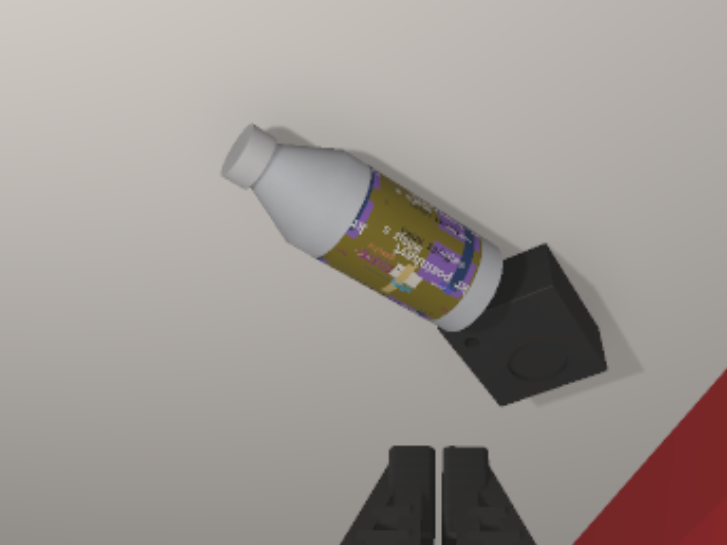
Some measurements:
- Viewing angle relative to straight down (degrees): 43°
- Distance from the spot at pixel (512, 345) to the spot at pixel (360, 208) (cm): 14 centimeters
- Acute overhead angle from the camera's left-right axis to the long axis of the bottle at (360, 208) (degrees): 36°
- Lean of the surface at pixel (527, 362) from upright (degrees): 89°
